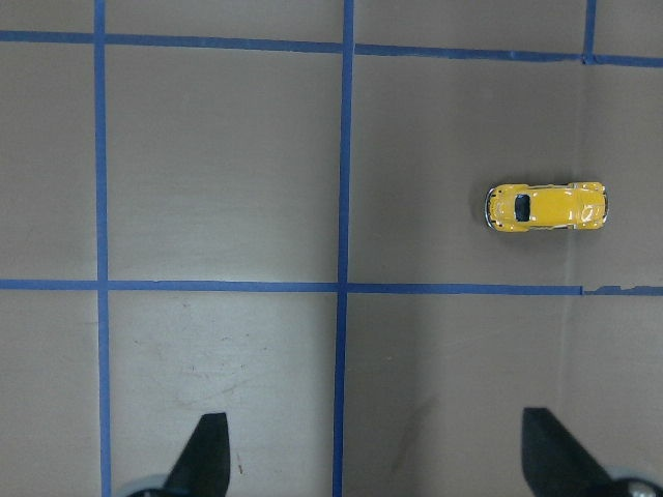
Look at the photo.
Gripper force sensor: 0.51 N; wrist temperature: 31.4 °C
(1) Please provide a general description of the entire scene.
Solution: A small yellow toy car rests on a flat grey surface marked with a grid of blue lines. The dark tips of a gripper are visible along the lower edge of the view, one on the left and one on the right.
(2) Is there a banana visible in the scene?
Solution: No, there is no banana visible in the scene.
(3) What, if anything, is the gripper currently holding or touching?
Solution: Nothing
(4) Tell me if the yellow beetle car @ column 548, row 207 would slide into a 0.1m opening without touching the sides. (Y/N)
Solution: Y
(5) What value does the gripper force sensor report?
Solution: 0.51 N
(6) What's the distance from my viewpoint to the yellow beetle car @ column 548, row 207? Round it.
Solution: 0.46m
